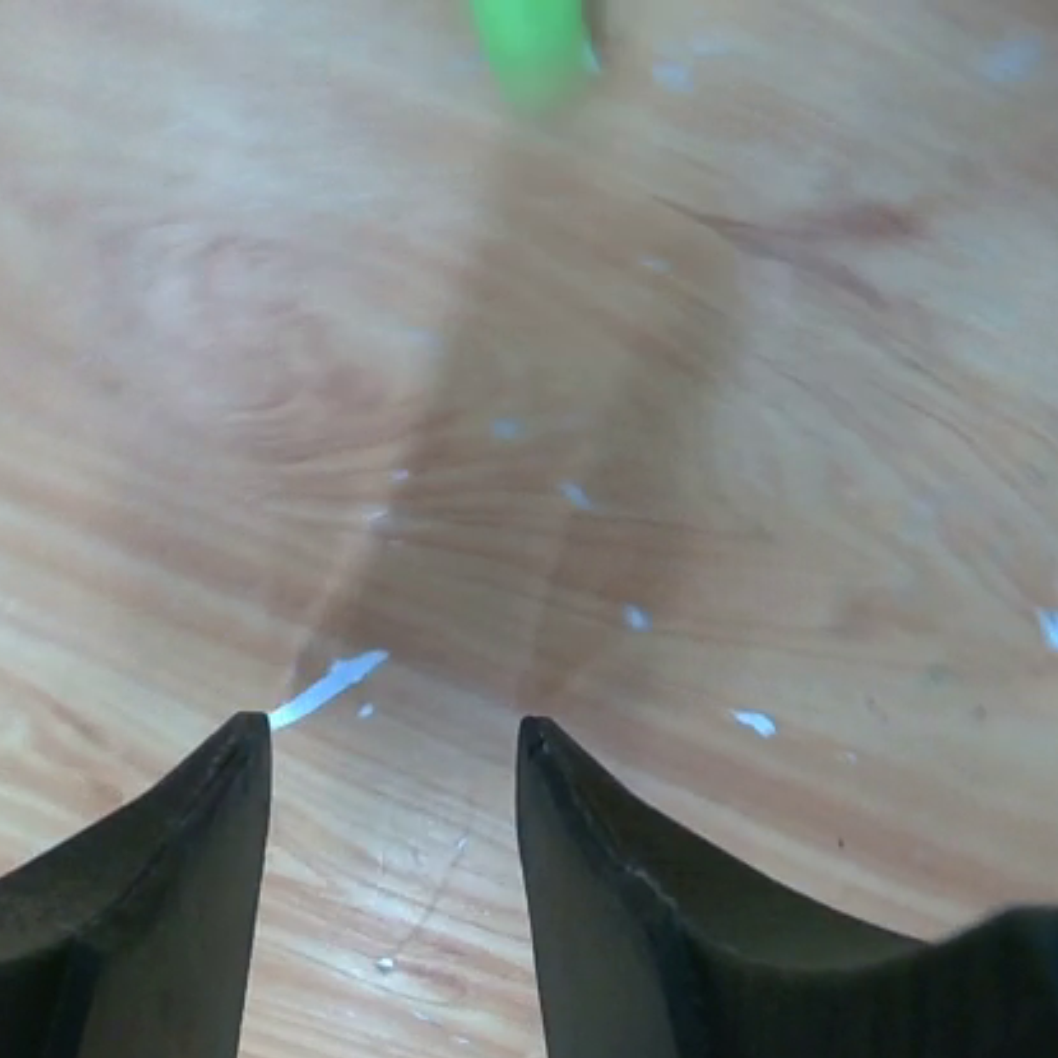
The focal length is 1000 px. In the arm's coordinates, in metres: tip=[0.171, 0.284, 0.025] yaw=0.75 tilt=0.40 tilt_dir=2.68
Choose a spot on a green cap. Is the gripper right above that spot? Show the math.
Green cap: pixel (536, 39)
Spot straight below the gripper: (371, 691)
Offset right in the image ≈ 0.021 m
Offset up in the image ≈ 0.091 m
Image right, in the arm's axes = (cos(yaw), sin(yaw)) = (cos(0.75), sin(0.75)) = (0.732, 0.682)
Image up, in the arm's axes = (-sin(yaw), cos(yaw)) = (-0.682, 0.732)
Move = offset right * image right + offset up * image up = 0.021 * (0.732, 0.682) + 0.091 * (-0.682, 0.732) = (-0.047, 0.081) m
Target = tip + move = (0.171, 0.284) + (-0.047, 0.081) = (0.124, 0.365) m
Distance to move = sqrt((-0.047)^2 + 0.081^2) = 0.094 m
Lined up (within 0.02 m)? 0.094 >= 0.02, so no
